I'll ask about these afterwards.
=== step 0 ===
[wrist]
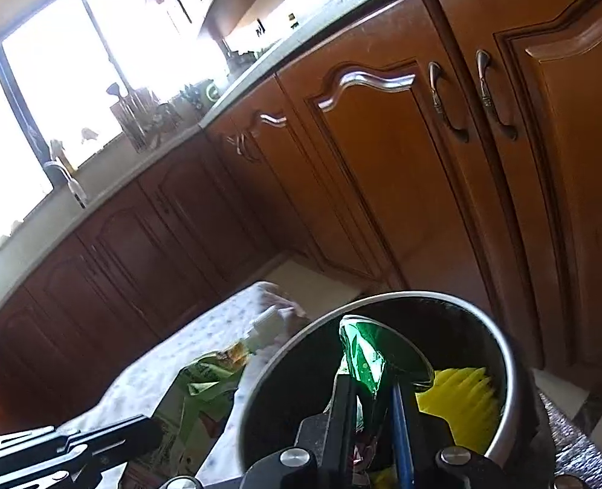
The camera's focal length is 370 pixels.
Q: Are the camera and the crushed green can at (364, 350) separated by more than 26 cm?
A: no
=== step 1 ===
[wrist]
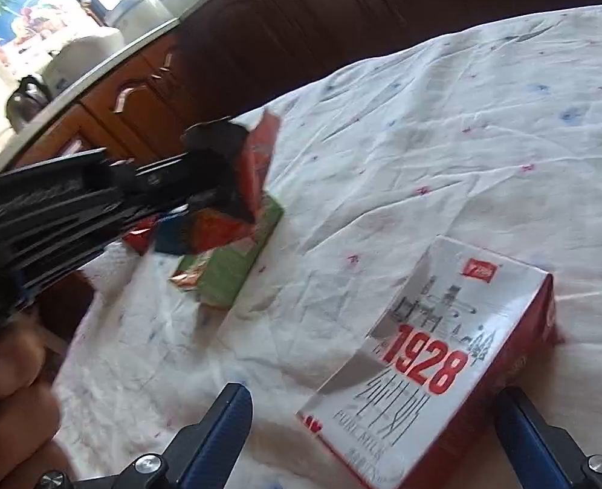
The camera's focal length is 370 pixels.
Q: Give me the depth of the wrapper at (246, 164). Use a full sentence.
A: In this image, the depth of the wrapper at (246, 164) is roughly 14.6 cm.
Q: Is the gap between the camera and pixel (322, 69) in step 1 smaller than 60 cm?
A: no
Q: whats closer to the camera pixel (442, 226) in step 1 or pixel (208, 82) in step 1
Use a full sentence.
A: Looking at pixel (442, 226) in step 1 and pixel (208, 82) in step 1, the camera sits closer to pixel (442, 226) in step 1.
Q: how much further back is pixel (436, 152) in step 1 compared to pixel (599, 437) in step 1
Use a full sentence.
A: Pixel (436, 152) in step 1 is farther from the camera than pixel (599, 437) in step 1 by 13.2 cm.
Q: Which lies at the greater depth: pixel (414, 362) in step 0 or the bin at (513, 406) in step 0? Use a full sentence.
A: Ranking pixel (414, 362) in step 0 and the bin at (513, 406) in step 0 by depth, the farther comes out as the bin at (513, 406) in step 0.
